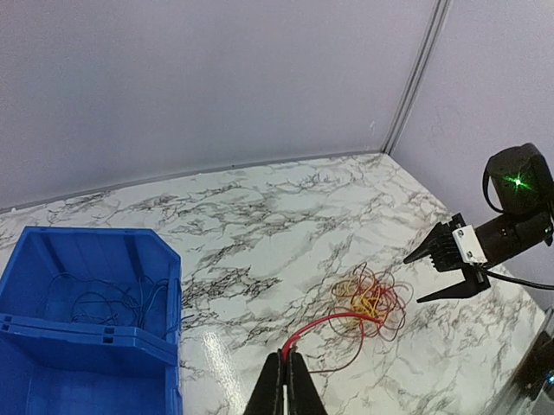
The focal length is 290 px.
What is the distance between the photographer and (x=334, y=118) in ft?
2.492

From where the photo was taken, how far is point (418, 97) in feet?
2.647

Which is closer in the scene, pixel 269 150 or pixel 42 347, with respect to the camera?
pixel 42 347

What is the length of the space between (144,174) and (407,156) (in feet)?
2.600

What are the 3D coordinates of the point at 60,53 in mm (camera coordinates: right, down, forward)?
(-382, -276, 349)

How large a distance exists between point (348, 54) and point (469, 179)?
0.480 meters

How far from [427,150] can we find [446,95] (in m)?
0.187

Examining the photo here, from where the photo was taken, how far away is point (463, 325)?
450 millimetres

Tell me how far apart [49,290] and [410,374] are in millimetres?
576

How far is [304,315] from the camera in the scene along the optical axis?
43.0 cm

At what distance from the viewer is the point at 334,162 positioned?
0.794 metres

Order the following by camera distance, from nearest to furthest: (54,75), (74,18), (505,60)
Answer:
(74,18) < (54,75) < (505,60)

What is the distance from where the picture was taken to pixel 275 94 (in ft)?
2.072

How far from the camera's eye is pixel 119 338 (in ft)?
0.795

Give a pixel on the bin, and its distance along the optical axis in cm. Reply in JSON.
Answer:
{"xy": [87, 260], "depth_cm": 35.9}

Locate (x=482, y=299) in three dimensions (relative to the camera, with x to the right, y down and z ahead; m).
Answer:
(0.427, 0.184, 0.505)

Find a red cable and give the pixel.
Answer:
(330, 317)

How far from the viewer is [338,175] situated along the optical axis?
75.0cm

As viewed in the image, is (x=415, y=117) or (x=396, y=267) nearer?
(x=396, y=267)
